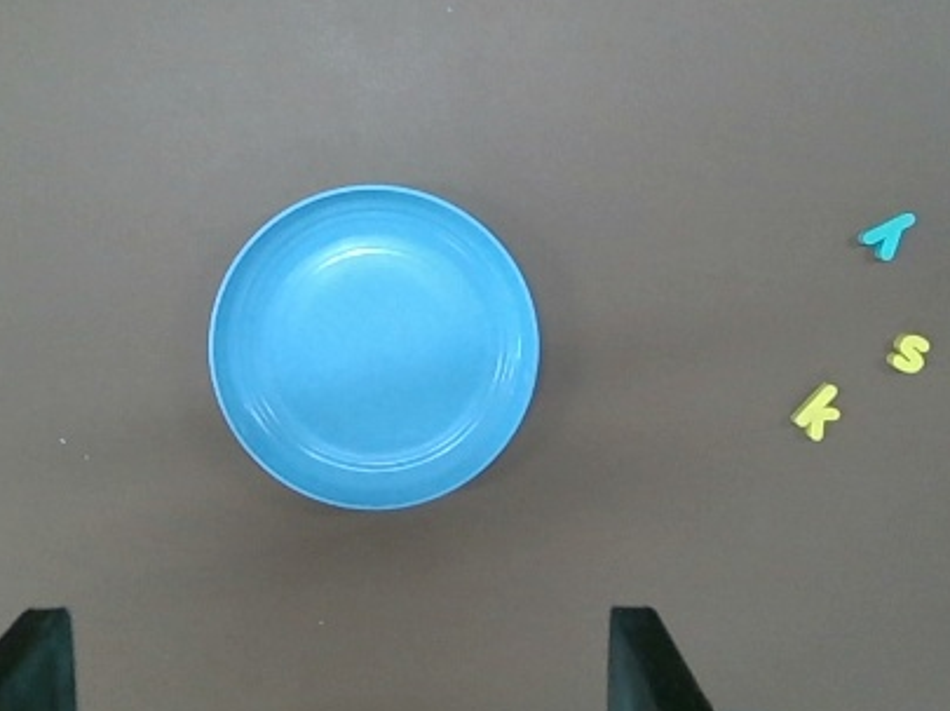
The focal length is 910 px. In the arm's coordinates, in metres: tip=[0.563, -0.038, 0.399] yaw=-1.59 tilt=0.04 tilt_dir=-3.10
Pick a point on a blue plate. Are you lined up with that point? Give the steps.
Blue plate: pixel (374, 348)
Spot straight below the gripper: (383, 302)
Gap right in the picture ≈ -0.006 m
Gap up in the picture ≈ -0.028 m
Picture right, in the arm's axes = (cos(yaw), sin(yaw)) = (cos(-1.59), sin(-1.59)) = (-0.019, -1.000)
Picture up, in the arm's axes = (-sin(yaw), cos(yaw)) = (1.000, -0.019)
Move = gap right · picture right + gap up · picture up = -0.006 · (-0.019, -1.000) + (-0.028) · (1.000, -0.019) = (-0.028, 0.007) m
Target = tip + move = (0.563, -0.038) + (-0.028, 0.007) = (0.535, -0.031) m
Length of the move = √((-0.028)² + 0.007²) = 0.029 m
Lined up (within 0.02 m)? 0.029 ≥ 0.02, so no
